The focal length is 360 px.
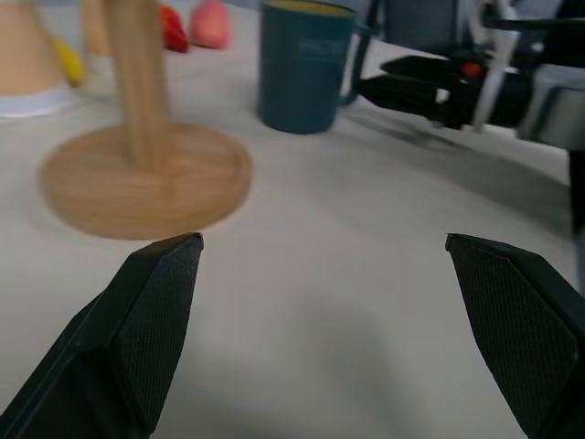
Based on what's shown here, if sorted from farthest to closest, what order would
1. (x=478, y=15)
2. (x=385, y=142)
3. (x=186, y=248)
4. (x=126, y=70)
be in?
(x=385, y=142), (x=478, y=15), (x=126, y=70), (x=186, y=248)

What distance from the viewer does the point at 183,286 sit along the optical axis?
88 mm

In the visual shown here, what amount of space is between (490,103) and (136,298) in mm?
293

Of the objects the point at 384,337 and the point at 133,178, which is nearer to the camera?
the point at 384,337

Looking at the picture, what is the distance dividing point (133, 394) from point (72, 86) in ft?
1.180

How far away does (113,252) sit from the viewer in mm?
187

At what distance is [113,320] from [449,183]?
273 mm

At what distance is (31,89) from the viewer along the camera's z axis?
0.274 m

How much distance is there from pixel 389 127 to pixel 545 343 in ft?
1.047

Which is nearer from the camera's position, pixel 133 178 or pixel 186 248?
pixel 186 248

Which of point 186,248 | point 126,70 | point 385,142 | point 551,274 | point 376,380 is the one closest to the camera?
point 551,274

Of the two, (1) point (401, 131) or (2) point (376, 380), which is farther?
(1) point (401, 131)

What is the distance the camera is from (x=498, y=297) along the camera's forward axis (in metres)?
0.078

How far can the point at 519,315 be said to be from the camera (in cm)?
7.1

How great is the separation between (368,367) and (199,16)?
0.509m

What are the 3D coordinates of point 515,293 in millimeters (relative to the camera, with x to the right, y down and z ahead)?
(45, 15, 73)

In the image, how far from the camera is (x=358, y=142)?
32.4 centimetres

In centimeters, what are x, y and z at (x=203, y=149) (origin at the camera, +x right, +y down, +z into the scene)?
(-6.2, -5.0, 25.3)

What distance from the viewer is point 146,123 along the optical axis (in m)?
0.205

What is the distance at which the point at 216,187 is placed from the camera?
22.2 cm

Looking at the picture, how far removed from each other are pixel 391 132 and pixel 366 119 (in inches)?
1.29

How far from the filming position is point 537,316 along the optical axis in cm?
6.6

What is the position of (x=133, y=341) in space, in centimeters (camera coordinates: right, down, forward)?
(-2.8, 2.1, 6.3)
